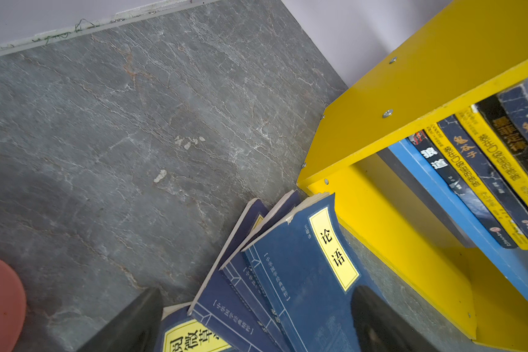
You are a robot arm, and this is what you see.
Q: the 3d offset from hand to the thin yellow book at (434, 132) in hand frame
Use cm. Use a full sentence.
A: I can touch the thin yellow book at (434, 132) with my fingertips by moving 17.9 cm right, 3.8 cm up and 13.6 cm forward.
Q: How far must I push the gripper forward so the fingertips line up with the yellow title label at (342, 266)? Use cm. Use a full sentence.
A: The remaining forward travel before the fingers are even with the yellow title label at (342, 266) is 12.1 cm.
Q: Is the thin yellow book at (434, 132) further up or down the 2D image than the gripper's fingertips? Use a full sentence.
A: The thin yellow book at (434, 132) is further up in the 2D image.
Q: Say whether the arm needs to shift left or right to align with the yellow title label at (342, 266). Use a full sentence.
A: The lateral correction needed for the yellow title label at (342, 266) is to the right.
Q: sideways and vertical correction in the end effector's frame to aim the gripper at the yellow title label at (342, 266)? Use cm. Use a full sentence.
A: The sideways and vertical offset from the gripper's axis to the yellow title label at (342, 266) is 11.2 cm right and 11.2 cm down.
